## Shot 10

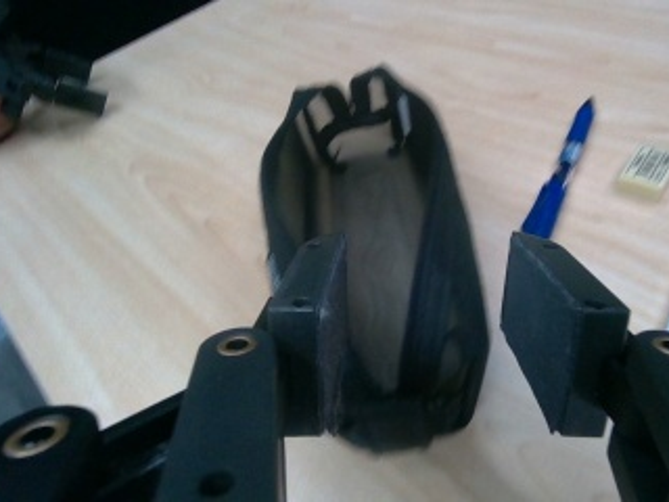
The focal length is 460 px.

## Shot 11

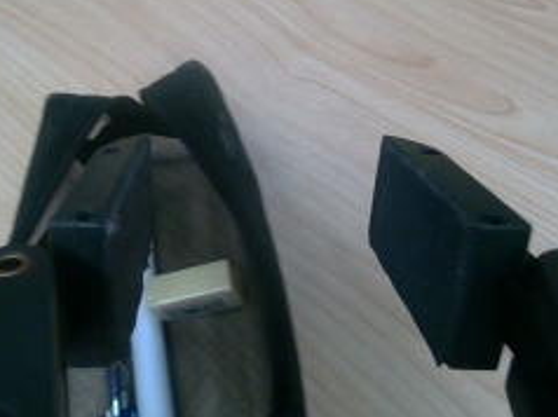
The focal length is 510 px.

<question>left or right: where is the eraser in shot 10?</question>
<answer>right</answer>
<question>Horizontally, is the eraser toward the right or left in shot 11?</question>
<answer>left</answer>
